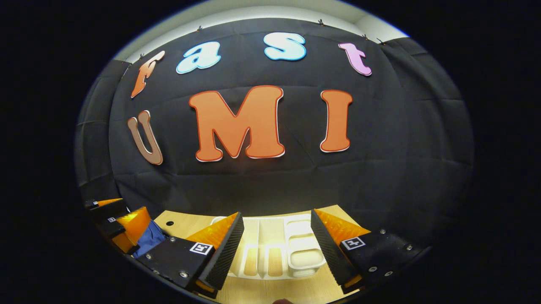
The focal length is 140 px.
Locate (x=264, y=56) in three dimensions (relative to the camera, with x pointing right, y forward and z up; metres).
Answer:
(-0.026, 0.397, 0.448)

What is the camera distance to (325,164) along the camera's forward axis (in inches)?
21.68

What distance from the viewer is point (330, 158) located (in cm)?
54.3

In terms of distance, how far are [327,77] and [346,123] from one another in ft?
0.779

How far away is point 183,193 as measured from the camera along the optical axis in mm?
553

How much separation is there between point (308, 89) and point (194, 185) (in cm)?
66.3

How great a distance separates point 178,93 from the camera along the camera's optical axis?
39.4 cm

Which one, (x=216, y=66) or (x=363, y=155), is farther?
(x=363, y=155)

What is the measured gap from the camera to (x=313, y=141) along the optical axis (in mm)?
507

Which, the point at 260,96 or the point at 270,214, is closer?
the point at 260,96

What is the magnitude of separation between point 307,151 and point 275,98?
255 millimetres

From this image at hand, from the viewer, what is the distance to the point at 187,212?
615 mm

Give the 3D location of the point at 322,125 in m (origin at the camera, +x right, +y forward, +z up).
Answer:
(0.199, 0.488, 0.136)

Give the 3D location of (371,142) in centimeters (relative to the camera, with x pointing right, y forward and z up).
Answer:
(50.6, 54.3, 7.8)

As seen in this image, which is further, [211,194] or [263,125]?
[211,194]

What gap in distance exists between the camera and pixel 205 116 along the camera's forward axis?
1.396ft

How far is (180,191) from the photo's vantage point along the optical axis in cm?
54.7

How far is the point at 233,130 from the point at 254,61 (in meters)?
0.325

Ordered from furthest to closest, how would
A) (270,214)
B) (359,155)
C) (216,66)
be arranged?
(270,214)
(359,155)
(216,66)

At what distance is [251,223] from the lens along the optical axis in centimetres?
39.5

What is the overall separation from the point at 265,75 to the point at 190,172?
0.536 metres

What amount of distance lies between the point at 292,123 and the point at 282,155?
0.138 meters

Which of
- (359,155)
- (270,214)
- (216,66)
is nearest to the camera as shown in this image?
(216,66)
